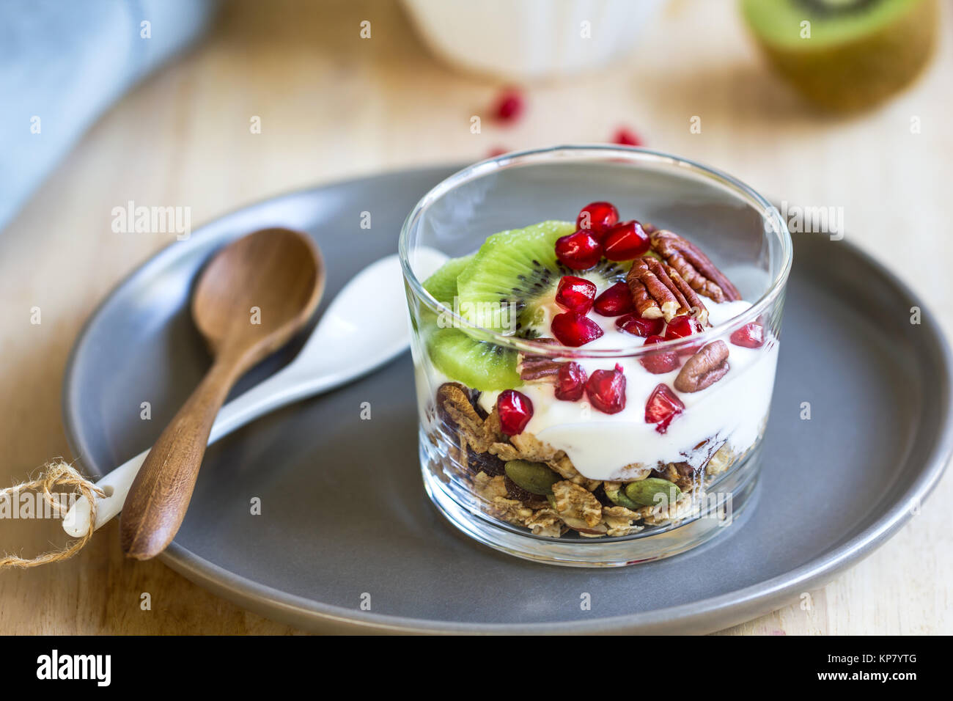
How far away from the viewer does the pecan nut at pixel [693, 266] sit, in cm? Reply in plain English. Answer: It's 32.3 cm away.
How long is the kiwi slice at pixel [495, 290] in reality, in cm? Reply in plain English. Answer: It comes to about 4.3 cm.
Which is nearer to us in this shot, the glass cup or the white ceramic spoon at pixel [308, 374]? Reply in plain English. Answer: I'd say the glass cup.
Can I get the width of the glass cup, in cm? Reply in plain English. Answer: Something like 8.8 cm.
